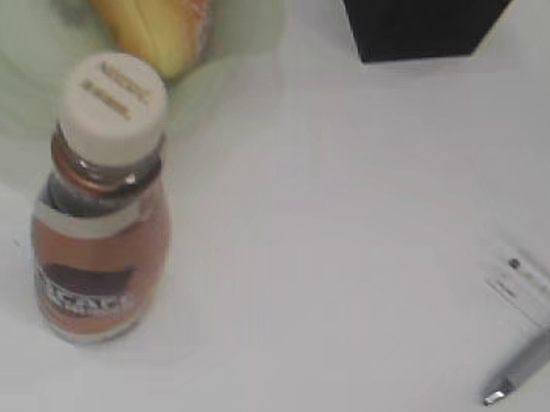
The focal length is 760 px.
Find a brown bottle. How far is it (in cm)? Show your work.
Pixel: (99, 216)
Opposite edges: (39, 197), (165, 197)
Apparent size = 165 - 39 = 126 px
Actual size ≈ 4.6 cm
Depth = focal length × actual size / apparent size = 760 × 4.6 / 126 = 27.7 cm
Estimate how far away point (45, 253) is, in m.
0.293
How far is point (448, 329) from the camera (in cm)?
39.5
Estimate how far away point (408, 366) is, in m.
0.385
